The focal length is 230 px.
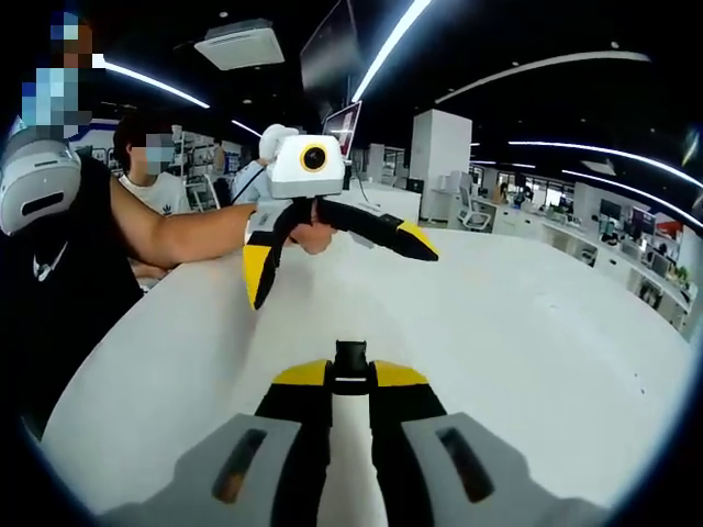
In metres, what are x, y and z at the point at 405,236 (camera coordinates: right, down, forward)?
(0.051, -0.025, 0.211)

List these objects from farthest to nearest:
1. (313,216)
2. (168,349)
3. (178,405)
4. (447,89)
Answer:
(447,89), (313,216), (168,349), (178,405)

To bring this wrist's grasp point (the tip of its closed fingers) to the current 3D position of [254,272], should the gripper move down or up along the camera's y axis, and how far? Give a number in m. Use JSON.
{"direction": "up", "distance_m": 0.050}

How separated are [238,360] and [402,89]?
486.8 centimetres

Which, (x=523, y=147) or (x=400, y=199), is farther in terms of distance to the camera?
(x=523, y=147)

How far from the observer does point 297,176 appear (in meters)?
0.209

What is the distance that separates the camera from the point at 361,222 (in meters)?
0.233

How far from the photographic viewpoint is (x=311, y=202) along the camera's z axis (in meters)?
0.251

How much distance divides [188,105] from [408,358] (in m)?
5.321

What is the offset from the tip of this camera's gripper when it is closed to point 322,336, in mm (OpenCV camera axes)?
(-37, 11, 78)

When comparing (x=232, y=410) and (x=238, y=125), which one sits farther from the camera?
(x=238, y=125)

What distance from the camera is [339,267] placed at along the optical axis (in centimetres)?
36.2

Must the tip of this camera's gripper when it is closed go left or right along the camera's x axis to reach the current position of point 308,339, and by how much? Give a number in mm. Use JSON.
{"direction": "left", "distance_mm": 49}

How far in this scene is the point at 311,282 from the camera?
1.005 feet

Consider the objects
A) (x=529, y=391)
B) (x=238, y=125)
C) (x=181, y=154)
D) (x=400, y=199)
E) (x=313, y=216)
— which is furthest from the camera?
(x=238, y=125)

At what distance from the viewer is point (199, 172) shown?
4.237 metres

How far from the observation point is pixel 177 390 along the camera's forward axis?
0.390ft

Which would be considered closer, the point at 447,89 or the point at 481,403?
the point at 481,403

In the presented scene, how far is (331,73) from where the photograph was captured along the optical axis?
0.852 metres

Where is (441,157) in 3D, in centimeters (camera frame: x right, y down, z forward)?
(188.2, -221.4, 422.2)

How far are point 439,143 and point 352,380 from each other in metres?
5.110

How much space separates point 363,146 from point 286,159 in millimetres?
5729

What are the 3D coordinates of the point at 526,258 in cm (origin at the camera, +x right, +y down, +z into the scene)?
(45.6, -1.4, 47.7)

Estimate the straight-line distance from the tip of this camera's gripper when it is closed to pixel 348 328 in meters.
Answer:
0.093

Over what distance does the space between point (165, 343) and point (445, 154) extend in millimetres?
5162

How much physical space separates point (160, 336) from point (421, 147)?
5347 millimetres

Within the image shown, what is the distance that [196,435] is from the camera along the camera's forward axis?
0.091 m
